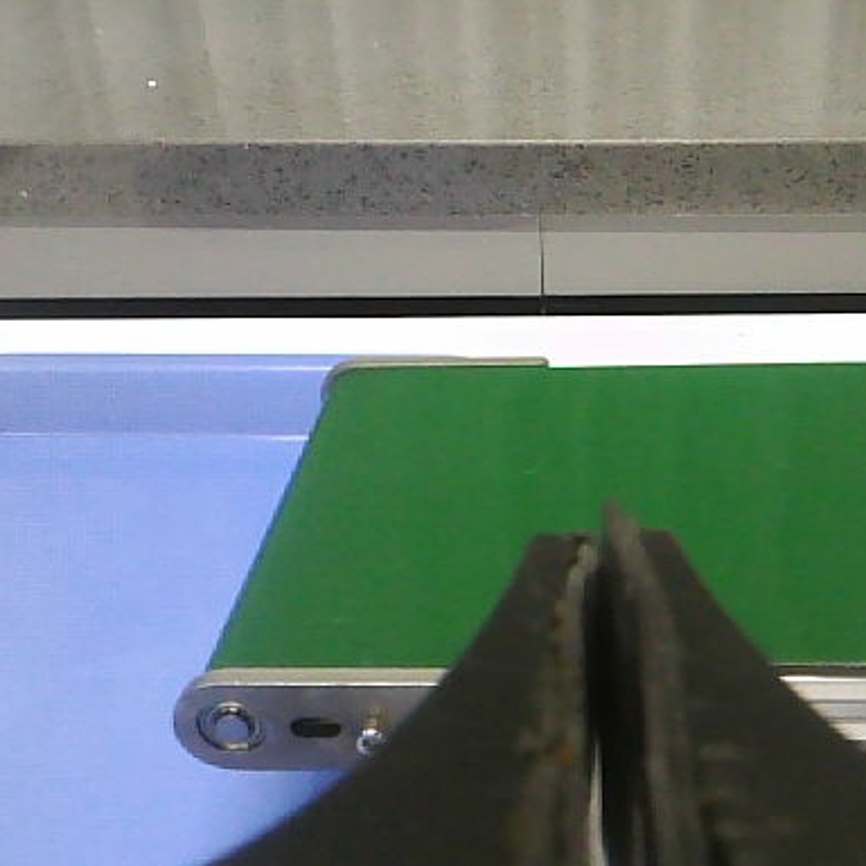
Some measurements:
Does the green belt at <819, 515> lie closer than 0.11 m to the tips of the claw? Nope
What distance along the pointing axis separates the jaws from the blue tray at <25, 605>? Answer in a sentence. The remaining forward travel before the fingers are even with the blue tray at <25, 605> is 0.233 m.
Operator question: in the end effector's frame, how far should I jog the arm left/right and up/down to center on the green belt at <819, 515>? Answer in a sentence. Aligning the claw with the green belt at <819, 515> in the gripper's own frame takes 0.066 m to the right and 0.078 m down.
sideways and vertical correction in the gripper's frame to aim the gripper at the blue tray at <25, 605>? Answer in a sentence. Aligning the claw with the blue tray at <25, 605> in gripper coordinates takes 0.189 m to the left and 0.141 m down.
